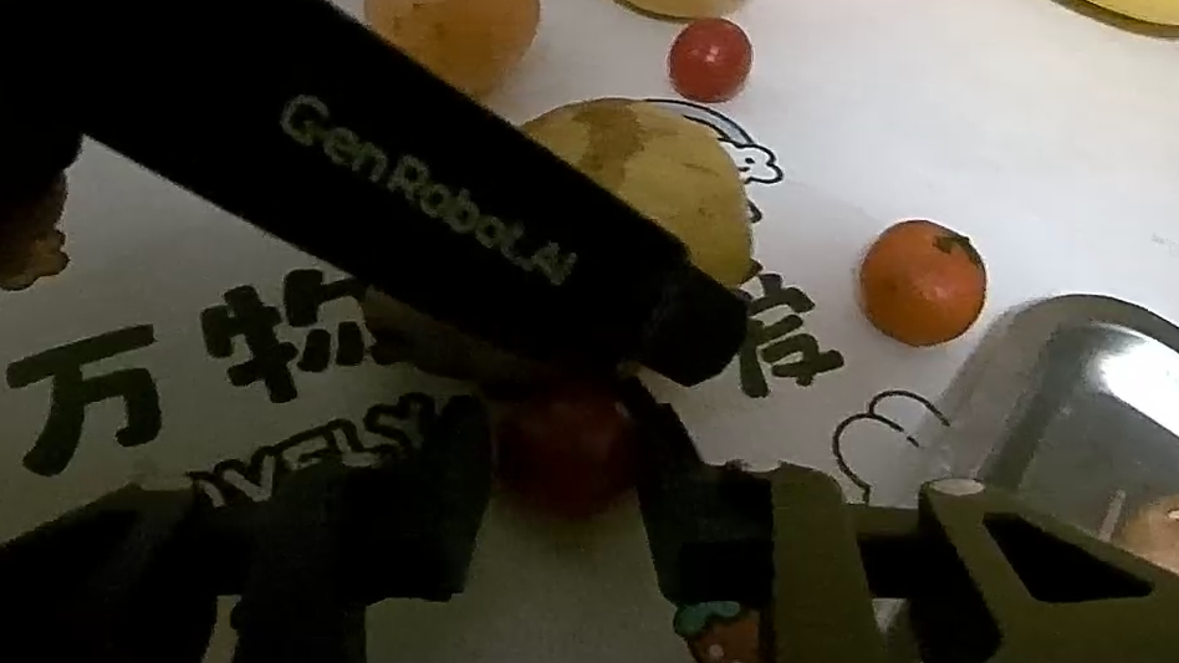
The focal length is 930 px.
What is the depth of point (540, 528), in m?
0.162
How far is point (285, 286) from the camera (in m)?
0.199
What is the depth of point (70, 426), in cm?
16.3
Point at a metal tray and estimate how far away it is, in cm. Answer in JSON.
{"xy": [1100, 404], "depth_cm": 19.2}
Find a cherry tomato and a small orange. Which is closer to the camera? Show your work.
Cherry tomato: at (713, 51), depth ≈ 26.3 cm
Small orange: at (920, 276), depth ≈ 19.7 cm
Depths: 19.7 < 26.3
Closer to the camera: small orange
